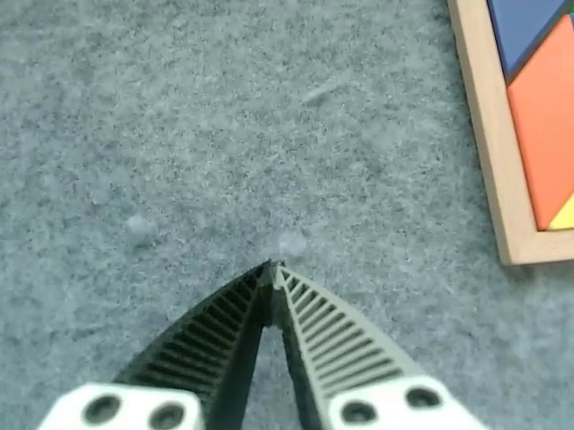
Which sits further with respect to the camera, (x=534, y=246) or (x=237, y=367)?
(x=534, y=246)

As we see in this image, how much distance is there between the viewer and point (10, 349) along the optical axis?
15.2cm

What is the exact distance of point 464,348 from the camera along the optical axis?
0.431 ft

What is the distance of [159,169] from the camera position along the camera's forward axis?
0.155m

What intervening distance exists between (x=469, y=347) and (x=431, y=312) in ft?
0.051

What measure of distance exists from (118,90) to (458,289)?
5.83 inches

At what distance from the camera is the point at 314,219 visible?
0.145 meters

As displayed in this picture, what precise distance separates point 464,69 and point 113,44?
13.8 cm

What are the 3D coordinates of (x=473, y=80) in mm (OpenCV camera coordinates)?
(64, -46, 139)

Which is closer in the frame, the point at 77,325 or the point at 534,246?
the point at 534,246

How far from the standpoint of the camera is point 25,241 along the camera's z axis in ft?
0.521

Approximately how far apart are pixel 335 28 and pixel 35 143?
129 millimetres

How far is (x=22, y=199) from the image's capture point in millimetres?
162

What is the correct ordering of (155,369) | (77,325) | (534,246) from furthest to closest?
(77,325) → (534,246) → (155,369)

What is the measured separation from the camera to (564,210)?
0.127 meters

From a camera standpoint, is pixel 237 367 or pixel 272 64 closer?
pixel 237 367

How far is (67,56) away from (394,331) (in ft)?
0.554

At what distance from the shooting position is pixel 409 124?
147 millimetres

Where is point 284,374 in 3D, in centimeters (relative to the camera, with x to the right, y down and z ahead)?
(0.0, 5.4, 13.8)

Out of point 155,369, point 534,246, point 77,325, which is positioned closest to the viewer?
point 155,369

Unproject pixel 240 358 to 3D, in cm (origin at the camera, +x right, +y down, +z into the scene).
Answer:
(-1.1, 3.4, 9.7)

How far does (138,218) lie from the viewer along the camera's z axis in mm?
153
